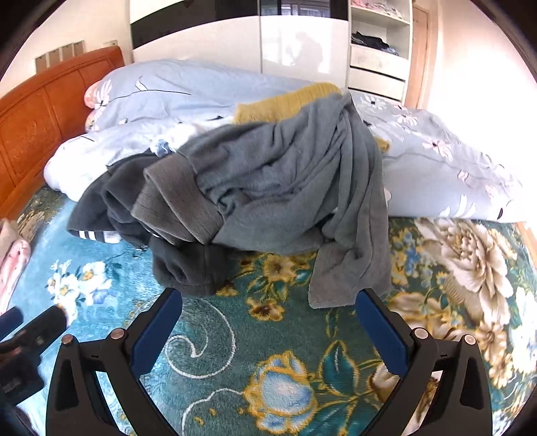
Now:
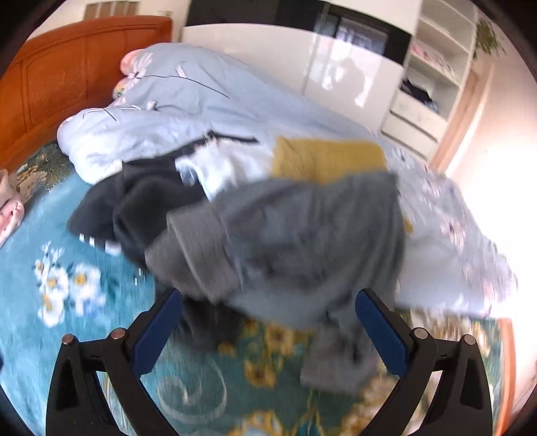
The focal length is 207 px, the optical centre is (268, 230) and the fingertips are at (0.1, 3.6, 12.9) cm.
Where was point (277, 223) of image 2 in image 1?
[240, 154]
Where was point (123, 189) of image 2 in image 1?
[108, 178]
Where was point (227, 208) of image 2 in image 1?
[190, 148]
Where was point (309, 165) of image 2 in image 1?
[268, 115]
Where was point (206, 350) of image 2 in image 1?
[205, 294]
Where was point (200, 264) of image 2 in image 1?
[177, 201]
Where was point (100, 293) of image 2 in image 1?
[105, 279]
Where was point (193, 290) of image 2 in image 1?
[179, 231]
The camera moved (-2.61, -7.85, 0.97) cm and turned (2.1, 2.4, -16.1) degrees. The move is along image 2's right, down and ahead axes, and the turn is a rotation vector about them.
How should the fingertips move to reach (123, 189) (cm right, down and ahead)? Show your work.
Match in image 1: (108, 178)
Lens distortion: too large to triangulate
Depth ≈ 21.3 cm
Right of the camera ≈ -18.5 cm
Down from the camera ≈ -5.3 cm
From the fingertips = (right, down, depth) − fingertips = (-18.5, -5.3, 21.3) − (0.1, 3.6, 12.9) = (-18.6, -8.9, 8.4) cm
Between the fingers? no
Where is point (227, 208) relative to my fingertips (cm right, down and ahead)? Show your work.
Match in image 1: (190, 148)
Lens distortion: too large to triangulate
Depth ≈ 18.6 cm
Right of the camera = (x − centre x) × depth / focal length = (227 − 268) × 18.6 / 207 = -3.7 cm
Down from the camera = (y − centre y) × depth / focal length = (208 − 230) × 18.6 / 207 = -2.0 cm
From the fingertips = (right, down, depth) − fingertips = (-3.7, -2.0, 18.6) − (0.1, 3.6, 12.9) = (-3.8, -5.6, 5.7) cm
Between the fingers? no
